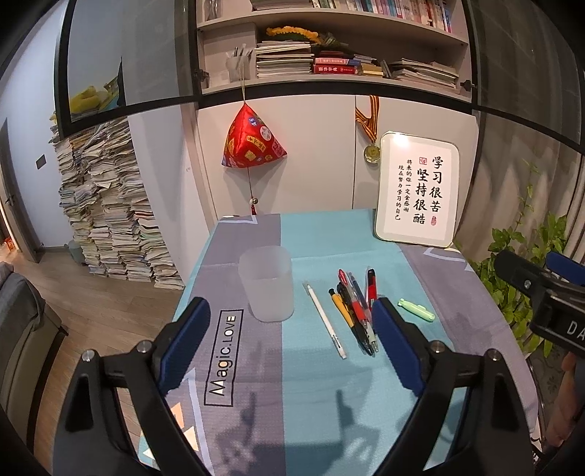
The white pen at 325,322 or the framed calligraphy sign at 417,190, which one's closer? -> The white pen.
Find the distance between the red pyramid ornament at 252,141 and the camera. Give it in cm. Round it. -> 56 cm.
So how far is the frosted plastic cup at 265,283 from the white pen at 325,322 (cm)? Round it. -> 12 cm.
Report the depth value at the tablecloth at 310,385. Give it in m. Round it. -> 0.24 m.
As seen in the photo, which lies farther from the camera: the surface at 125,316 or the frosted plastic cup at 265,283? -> The surface at 125,316.
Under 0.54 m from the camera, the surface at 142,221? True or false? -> False.
